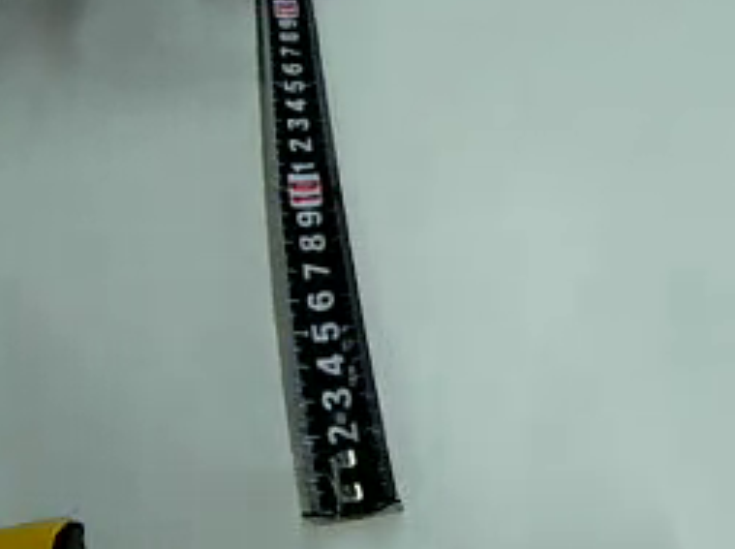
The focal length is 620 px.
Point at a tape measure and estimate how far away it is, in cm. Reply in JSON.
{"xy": [338, 445], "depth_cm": 15.2}
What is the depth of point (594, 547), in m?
0.150
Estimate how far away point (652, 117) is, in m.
0.222
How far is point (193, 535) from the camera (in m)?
0.149
